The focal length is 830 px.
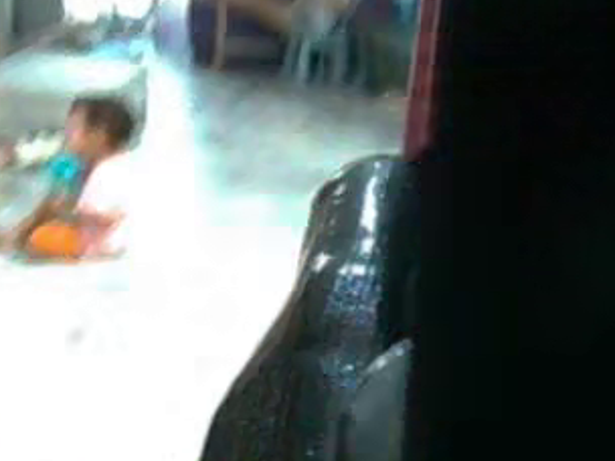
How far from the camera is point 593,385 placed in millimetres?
53

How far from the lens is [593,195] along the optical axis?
0.05 metres

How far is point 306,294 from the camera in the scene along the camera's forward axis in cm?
7.4

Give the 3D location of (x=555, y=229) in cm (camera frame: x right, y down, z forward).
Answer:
(1.6, 0.0, 5.3)

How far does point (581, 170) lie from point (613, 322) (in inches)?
0.40

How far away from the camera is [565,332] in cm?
5.3

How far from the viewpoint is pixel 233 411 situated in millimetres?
67

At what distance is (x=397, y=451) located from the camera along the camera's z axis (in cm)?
5.7

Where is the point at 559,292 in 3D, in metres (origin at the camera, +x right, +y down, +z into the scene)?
(0.017, 0.004, 0.053)

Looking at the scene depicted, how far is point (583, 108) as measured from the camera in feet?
0.17

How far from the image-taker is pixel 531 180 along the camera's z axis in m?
0.05

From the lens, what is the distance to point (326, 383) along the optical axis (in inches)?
2.52

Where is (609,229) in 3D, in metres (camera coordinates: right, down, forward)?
(0.020, 0.000, 0.052)
